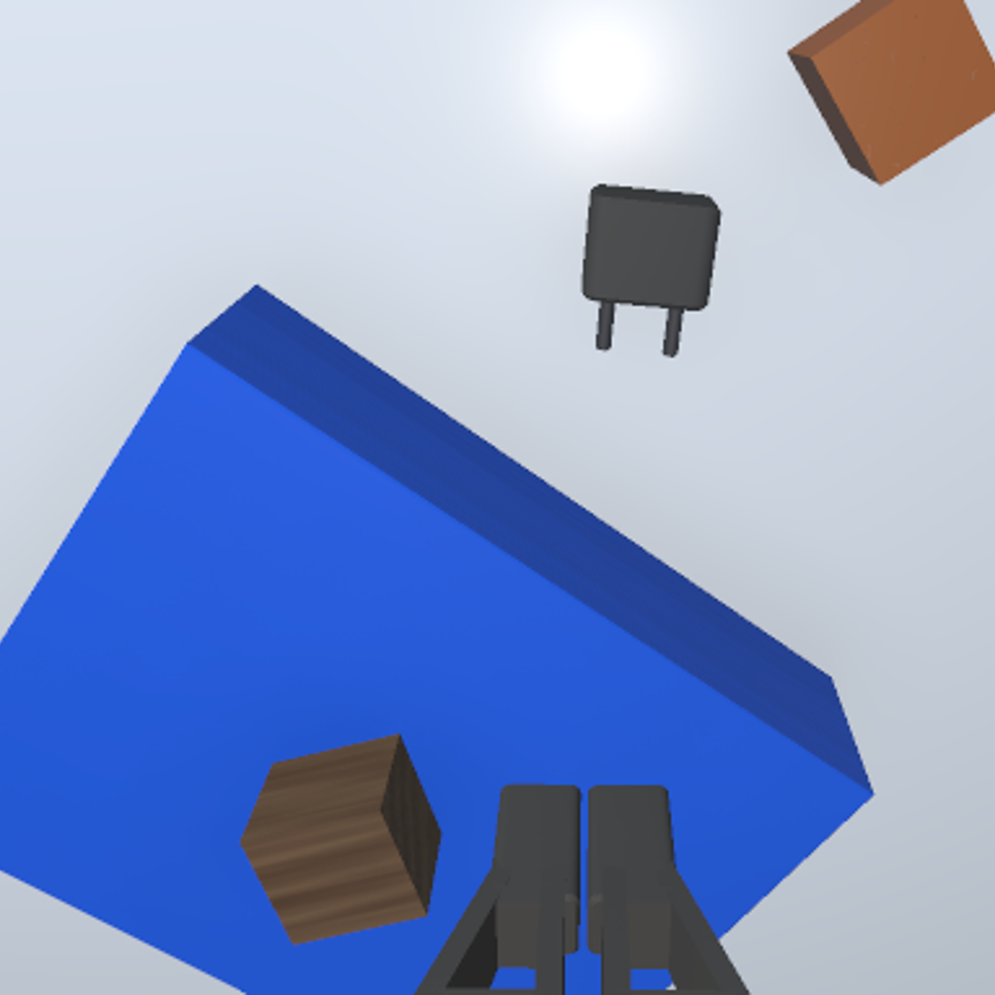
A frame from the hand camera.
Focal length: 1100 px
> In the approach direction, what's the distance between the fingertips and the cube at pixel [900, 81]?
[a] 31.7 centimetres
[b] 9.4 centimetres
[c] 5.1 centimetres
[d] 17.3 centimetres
d
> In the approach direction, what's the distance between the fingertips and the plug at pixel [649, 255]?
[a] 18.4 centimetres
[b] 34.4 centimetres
a
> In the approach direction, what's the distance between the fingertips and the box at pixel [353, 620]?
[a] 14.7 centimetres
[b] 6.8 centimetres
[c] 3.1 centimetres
a
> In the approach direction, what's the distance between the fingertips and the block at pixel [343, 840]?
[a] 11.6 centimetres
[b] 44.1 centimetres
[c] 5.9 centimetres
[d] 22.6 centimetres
a
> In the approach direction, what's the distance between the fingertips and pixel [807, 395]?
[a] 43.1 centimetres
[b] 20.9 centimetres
b
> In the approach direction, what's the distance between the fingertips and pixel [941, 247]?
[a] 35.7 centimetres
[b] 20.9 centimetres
b
